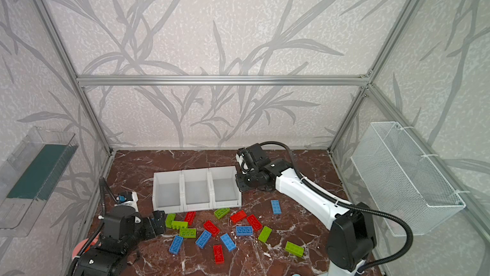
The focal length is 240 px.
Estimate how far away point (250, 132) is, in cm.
120.5
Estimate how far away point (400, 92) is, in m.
0.842
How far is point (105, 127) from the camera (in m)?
1.159
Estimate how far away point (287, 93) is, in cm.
104.1
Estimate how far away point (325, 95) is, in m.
1.046
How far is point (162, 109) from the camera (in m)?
1.096
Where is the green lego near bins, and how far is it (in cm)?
(221, 213), 97.3 cm
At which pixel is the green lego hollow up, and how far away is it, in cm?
(184, 233), 91.9 cm
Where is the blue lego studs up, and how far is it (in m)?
(229, 243), 0.893 m
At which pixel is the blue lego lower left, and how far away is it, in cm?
(176, 246), 88.3 cm
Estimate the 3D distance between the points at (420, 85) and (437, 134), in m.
0.177
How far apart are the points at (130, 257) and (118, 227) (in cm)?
43.0
